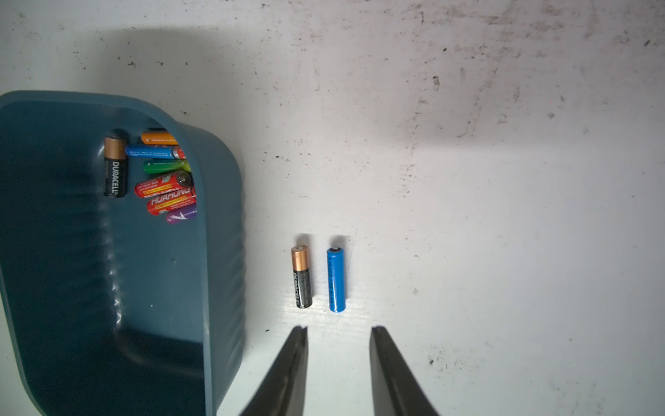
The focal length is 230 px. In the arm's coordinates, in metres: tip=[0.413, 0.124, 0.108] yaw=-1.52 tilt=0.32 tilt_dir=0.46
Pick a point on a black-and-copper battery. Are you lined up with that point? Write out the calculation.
Black-and-copper battery: at (299, 252)
Going straight down, the gripper lands at: (349, 251)
Error right in the picture ≈ -0.040 m
Error up in the picture ≈ 0.001 m
Picture right, in the arm's axes = (cos(yaw), sin(yaw)) = (cos(-1.52), sin(-1.52)) = (0.051, -0.999)
Picture up, in the arm's axes = (-sin(yaw), cos(yaw)) = (0.999, 0.051)
Move = error right × picture right + error up × picture up = -0.040 × (0.051, -0.999) + 0.001 × (0.999, 0.051) = (-0.001, 0.040) m
New position = tip + move = (0.413, 0.124) + (-0.001, 0.040) = (0.412, 0.164) m
Distance to move = √((-0.001)² + 0.040²) = 0.040 m
Lined up (within 0.02 m)? 0.040 ≥ 0.02, so no
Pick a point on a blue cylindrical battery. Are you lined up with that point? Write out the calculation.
Blue cylindrical battery: at (336, 253)
Going straight down, the gripper lands at: (349, 251)
Error right in the picture ≈ -0.010 m
Error up in the picture ≈ 0.002 m
Picture right, in the arm's axes = (cos(yaw), sin(yaw)) = (cos(-1.52), sin(-1.52)) = (0.051, -0.999)
Picture up, in the arm's axes = (-sin(yaw), cos(yaw)) = (0.999, 0.051)
Move = error right × picture right + error up × picture up = -0.010 × (0.051, -0.999) + 0.002 × (0.999, 0.051) = (0.001, 0.010) m
New position = tip + move = (0.413, 0.124) + (0.001, 0.010) = (0.414, 0.134) m
Distance to move = √(0.001² + 0.010²) = 0.010 m
Lined up (within 0.02 m)? 0.010 < 0.02, so yes
